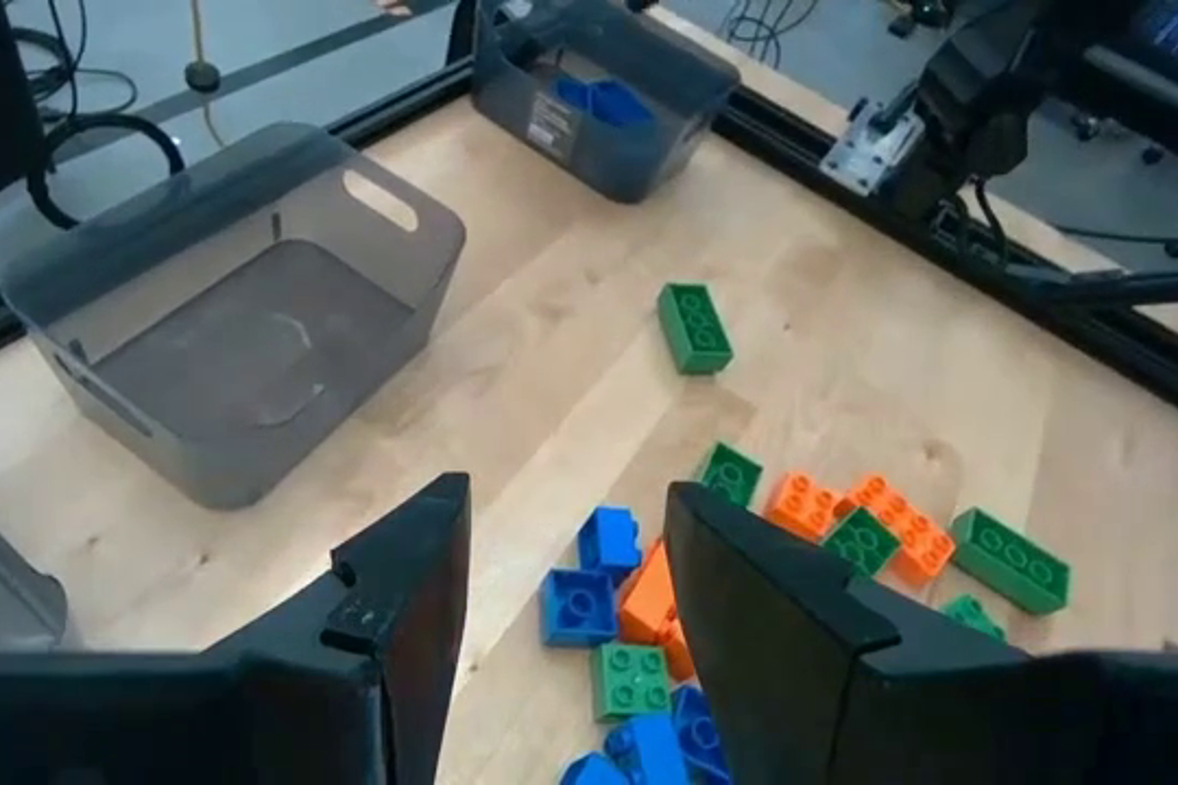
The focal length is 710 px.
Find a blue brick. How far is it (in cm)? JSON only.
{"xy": [577, 589], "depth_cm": 34.9}
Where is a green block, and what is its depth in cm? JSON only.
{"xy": [998, 557], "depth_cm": 42.3}
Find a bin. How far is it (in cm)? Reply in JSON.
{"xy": [227, 306], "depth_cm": 42.5}
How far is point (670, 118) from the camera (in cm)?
64.4
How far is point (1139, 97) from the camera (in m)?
0.83
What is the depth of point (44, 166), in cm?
138.4
